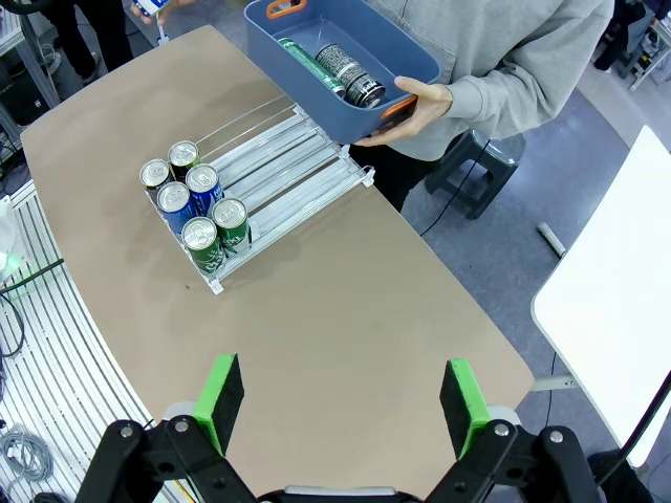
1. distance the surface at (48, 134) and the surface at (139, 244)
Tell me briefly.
My estimate is 42.7 cm.
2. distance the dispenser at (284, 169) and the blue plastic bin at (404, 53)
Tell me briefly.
My estimate is 32.2 cm.
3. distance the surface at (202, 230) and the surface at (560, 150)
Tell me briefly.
My estimate is 241.0 cm.
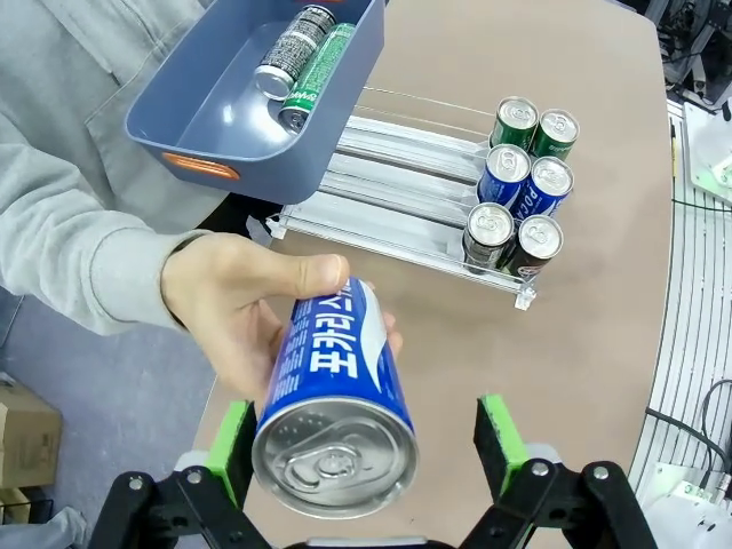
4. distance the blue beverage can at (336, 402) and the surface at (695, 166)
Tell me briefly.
My estimate is 96.2 cm.
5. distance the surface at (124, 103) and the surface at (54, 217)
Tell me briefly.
My estimate is 18.4 cm.
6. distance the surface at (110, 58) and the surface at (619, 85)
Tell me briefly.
My estimate is 81.0 cm.
